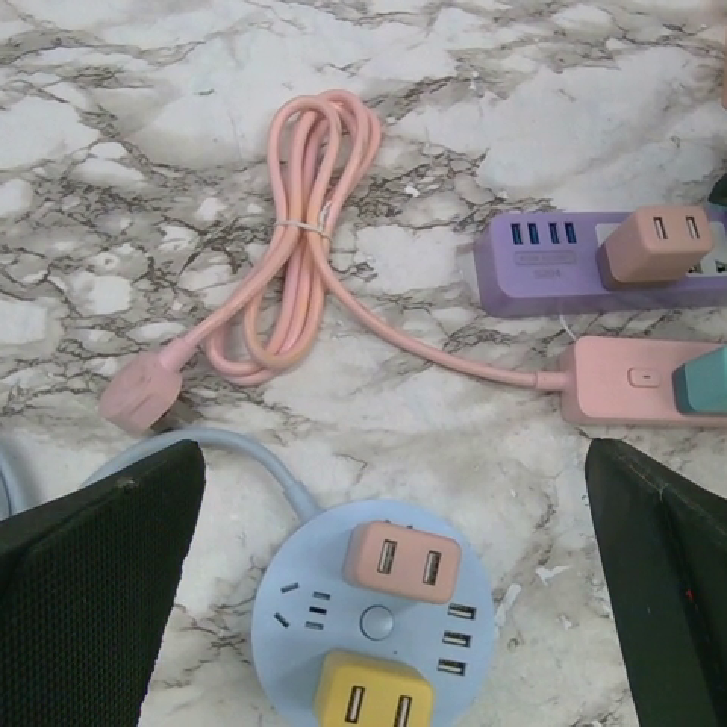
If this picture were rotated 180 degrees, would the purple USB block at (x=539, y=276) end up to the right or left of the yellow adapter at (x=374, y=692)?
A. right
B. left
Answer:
B
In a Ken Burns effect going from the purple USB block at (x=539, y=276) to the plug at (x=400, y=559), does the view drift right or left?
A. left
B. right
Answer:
A
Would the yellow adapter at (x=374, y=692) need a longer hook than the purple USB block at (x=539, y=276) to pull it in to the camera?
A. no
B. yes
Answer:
A
